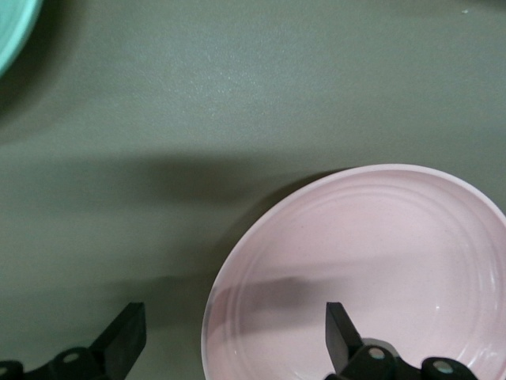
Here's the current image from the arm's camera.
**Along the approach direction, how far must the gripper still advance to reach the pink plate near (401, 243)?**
That'd be 1.1in.

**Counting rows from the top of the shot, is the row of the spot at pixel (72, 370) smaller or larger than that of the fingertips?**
The row number is larger for the spot at pixel (72, 370).

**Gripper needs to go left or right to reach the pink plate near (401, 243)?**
From what I can see, right.

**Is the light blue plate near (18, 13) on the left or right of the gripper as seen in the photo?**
Looks like left.

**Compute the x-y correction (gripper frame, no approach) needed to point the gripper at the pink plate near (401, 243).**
It's 4.0in right and 1.1in up.

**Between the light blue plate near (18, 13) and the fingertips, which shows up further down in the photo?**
The fingertips are further down in the photo.

